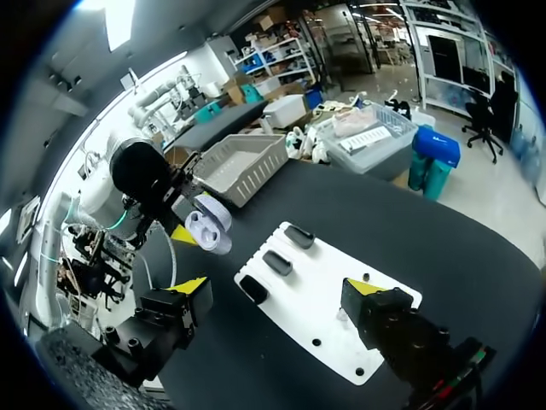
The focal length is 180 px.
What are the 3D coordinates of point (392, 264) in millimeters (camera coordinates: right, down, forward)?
(184, 80, 237)

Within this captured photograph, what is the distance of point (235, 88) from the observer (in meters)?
2.716

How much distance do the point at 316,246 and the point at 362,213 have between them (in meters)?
0.109

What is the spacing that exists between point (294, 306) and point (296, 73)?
13.221 feet

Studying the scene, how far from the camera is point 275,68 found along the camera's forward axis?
2.902 m

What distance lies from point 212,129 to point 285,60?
2914 mm

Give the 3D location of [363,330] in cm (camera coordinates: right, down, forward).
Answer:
(4.2, 5.6, 6.7)

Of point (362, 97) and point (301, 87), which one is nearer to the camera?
point (362, 97)

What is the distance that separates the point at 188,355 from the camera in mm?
255

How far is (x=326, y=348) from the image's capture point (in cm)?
19.5

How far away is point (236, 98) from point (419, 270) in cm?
364.1

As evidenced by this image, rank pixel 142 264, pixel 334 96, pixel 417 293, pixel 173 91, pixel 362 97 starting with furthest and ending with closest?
pixel 334 96 > pixel 173 91 > pixel 362 97 > pixel 142 264 > pixel 417 293

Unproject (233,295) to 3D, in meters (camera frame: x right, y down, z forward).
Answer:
(-0.084, 0.157, 0.316)

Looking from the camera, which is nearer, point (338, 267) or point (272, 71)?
point (338, 267)

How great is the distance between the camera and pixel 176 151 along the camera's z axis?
2536 millimetres

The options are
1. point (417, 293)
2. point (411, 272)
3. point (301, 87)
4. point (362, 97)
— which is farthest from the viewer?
point (301, 87)

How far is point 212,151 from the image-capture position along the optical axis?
66.3cm

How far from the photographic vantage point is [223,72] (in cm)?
355.9

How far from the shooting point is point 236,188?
43.3cm

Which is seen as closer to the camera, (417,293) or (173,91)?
(417,293)

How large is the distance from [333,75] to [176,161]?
3503 mm

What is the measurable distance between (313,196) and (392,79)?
15.467ft

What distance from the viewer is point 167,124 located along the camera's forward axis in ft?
7.728
